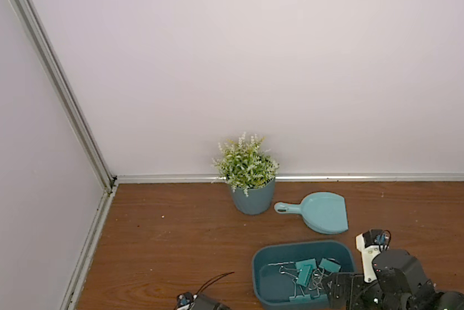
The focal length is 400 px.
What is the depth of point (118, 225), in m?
1.139
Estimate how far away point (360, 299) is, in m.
0.705
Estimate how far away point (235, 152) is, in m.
1.017
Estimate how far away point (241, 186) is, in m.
1.038
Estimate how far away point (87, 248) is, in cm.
114.1
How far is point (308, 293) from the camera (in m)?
0.973
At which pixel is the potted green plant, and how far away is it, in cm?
(244, 163), 102.9 cm
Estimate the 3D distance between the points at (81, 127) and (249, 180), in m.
0.484
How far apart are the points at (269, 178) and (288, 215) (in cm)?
13.8
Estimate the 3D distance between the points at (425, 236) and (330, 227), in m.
0.268
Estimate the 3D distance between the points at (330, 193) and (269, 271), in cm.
30.9
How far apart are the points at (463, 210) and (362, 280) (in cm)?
63.9
